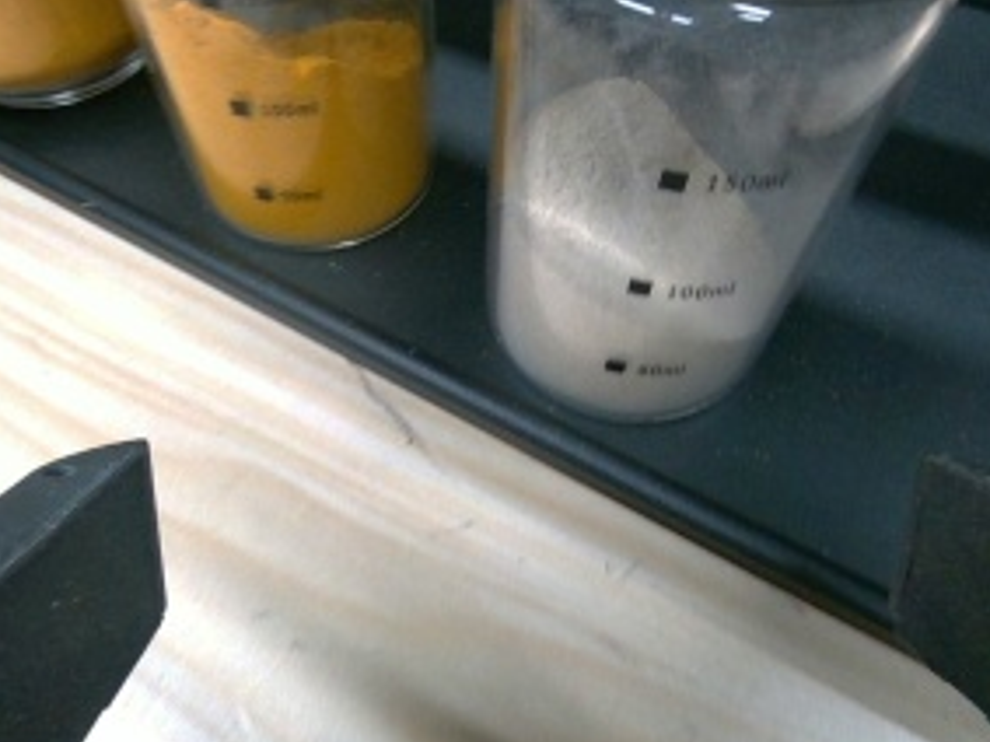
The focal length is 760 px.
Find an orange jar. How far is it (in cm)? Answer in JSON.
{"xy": [292, 110], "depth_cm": 14.4}
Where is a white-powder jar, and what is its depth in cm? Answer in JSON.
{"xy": [690, 208], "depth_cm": 10.7}
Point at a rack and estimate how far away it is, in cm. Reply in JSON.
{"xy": [974, 400], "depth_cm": 15.1}
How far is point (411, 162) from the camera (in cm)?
17.2
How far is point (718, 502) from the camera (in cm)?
14.3
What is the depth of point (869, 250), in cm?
17.1
